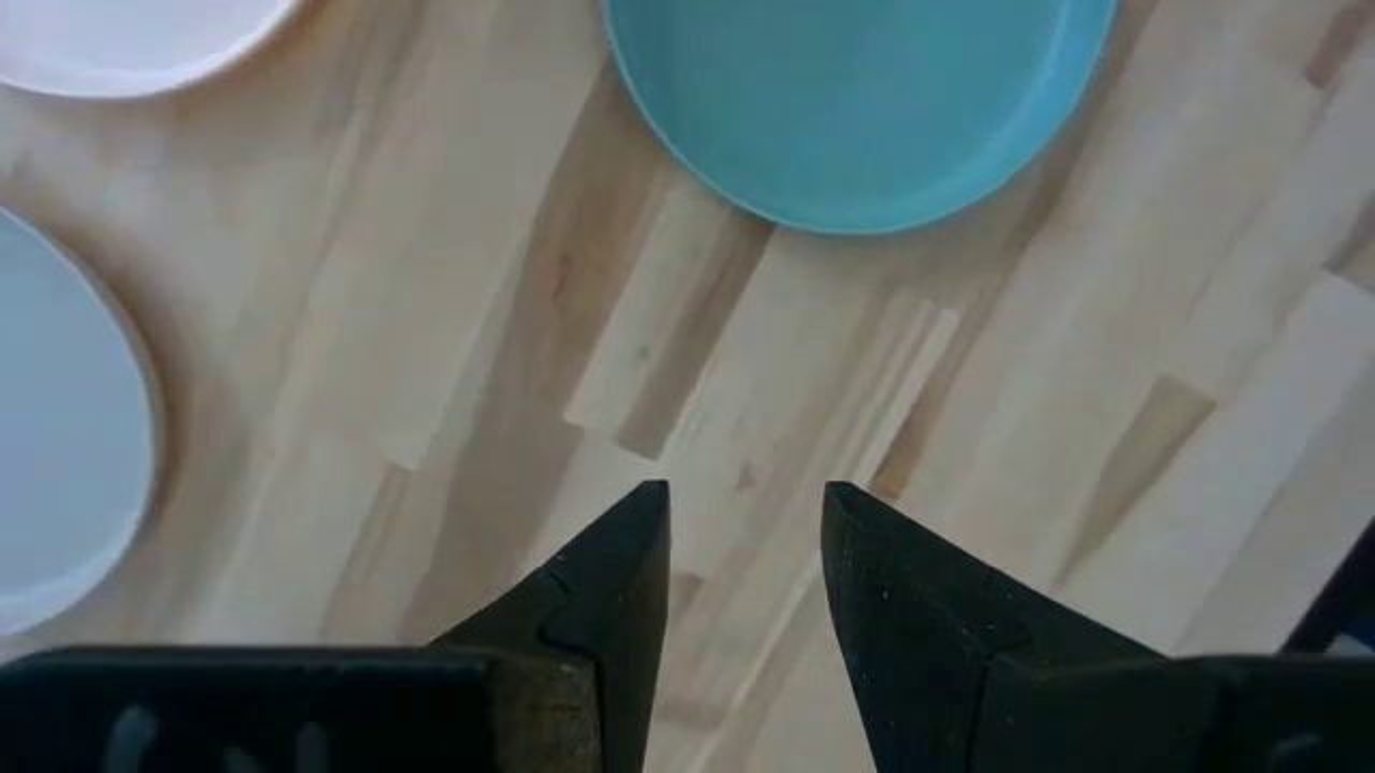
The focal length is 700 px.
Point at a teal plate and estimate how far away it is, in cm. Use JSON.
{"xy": [860, 108], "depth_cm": 27.0}
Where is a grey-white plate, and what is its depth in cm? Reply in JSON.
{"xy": [54, 454], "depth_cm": 27.9}
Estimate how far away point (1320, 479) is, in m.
0.319
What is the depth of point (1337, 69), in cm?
28.1
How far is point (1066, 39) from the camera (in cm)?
26.5
